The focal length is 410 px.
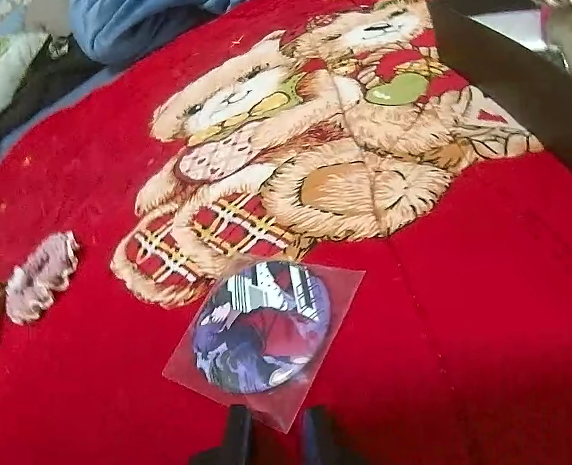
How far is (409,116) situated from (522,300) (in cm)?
11.5

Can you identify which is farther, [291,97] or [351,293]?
[291,97]

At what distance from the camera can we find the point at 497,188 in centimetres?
14.4

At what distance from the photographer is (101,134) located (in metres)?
0.38

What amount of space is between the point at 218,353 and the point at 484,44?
0.18 meters

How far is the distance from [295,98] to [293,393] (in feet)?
0.62

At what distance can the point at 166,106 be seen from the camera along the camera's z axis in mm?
349

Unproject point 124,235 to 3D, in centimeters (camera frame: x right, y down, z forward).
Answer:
(-9.2, 0.0, 22.4)

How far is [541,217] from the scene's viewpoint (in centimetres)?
12.8

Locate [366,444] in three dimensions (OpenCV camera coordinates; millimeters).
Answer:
(23, 58, 101)

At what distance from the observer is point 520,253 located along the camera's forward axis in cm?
12.2

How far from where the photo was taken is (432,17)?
204mm

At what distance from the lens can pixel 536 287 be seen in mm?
112

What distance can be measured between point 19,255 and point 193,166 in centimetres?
17.5

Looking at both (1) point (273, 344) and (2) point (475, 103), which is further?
(2) point (475, 103)

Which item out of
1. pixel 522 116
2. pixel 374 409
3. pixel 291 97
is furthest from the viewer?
pixel 291 97

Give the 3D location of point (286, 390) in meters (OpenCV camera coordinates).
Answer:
(0.000, 0.049, 0.122)

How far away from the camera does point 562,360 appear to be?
3.69 inches

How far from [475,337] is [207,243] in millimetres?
123

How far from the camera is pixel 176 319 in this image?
16.2cm

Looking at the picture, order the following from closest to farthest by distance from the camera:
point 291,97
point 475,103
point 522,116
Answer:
point 522,116 → point 475,103 → point 291,97

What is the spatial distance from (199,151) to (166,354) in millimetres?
143

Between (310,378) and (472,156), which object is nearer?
(310,378)
